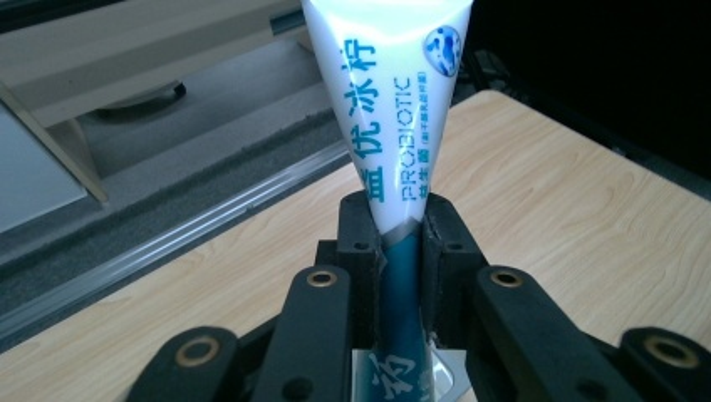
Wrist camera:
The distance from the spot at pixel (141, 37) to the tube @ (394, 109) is 126 cm.
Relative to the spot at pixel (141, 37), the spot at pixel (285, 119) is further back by 48 cm.
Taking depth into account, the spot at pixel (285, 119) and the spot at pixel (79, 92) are 71 cm apart.
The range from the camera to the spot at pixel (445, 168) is 48 cm.
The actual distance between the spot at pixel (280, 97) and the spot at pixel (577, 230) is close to 146 cm.
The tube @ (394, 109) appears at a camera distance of 8 cm.
